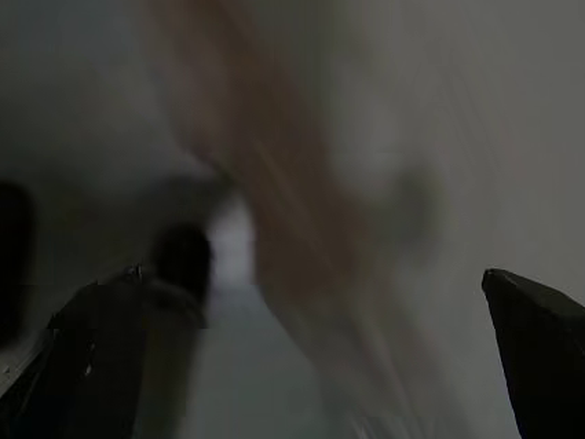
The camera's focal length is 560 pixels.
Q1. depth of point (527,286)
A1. That's 4.0in.

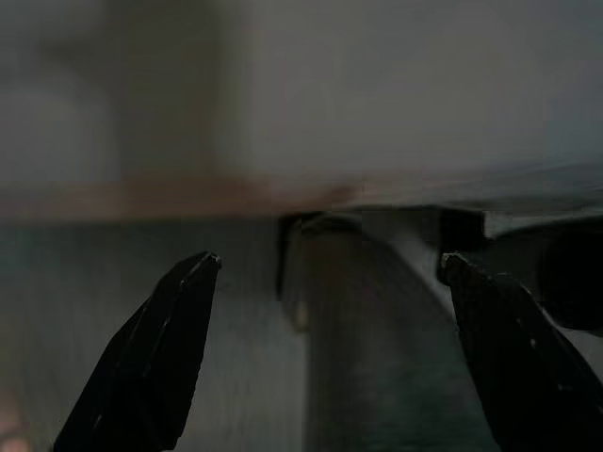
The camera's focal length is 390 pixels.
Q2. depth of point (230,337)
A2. That's 25.8in.

